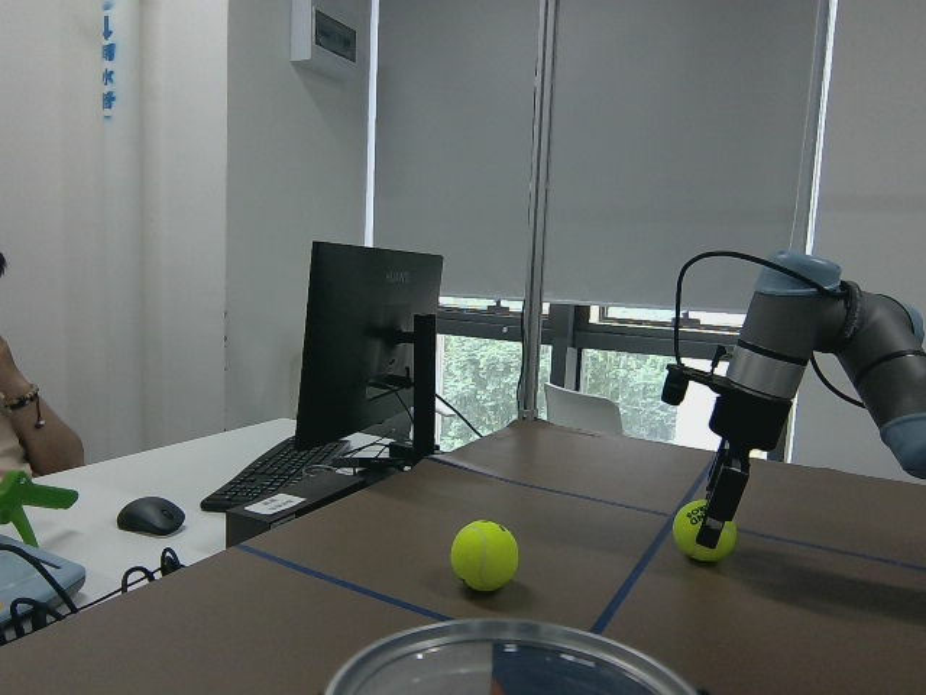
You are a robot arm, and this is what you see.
Tell me the width of the ball located at (483,550) in the real world. In centimetres, please.
Side to side, the width of the ball located at (483,550) is about 6.8 centimetres.
How far away from the viewer does the ball located at (483,550) sit, in centimetres?
From where the picture was taken, the ball located at (483,550) is about 65.1 centimetres away.
